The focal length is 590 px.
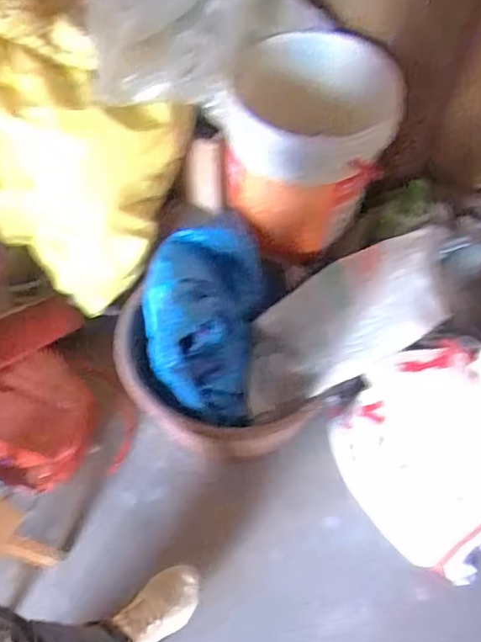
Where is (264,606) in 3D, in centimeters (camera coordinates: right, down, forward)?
(4.5, 54.4, 107.5)

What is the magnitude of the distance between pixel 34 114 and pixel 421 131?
73.6cm

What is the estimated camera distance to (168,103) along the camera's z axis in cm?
104.6

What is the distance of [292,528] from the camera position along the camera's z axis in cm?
113.3

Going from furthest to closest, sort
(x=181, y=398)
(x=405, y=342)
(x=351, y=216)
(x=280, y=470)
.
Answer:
(x=351, y=216), (x=280, y=470), (x=181, y=398), (x=405, y=342)

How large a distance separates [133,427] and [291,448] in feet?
1.140

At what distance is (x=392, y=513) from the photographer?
1.025 meters

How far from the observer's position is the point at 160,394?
3.747 ft

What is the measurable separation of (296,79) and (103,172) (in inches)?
16.39

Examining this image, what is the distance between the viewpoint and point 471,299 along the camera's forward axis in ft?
4.109

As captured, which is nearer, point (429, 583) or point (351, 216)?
point (429, 583)

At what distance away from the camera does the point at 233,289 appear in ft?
3.762

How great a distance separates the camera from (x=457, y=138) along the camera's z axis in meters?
1.215

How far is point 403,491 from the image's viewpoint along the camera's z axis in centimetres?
99.0

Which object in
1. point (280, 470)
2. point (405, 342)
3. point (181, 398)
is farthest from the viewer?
point (280, 470)

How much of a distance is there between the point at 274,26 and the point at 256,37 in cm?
3.8

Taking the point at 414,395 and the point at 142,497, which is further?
the point at 142,497

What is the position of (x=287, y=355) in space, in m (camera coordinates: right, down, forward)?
(0.087, 0.070, 1.145)

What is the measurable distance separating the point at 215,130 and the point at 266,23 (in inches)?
8.50

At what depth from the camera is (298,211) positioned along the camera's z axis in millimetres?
1188

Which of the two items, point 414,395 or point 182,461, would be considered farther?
point 182,461

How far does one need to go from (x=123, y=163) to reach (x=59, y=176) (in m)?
0.140

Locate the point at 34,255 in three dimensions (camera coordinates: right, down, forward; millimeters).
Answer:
(-470, -145, 1323)
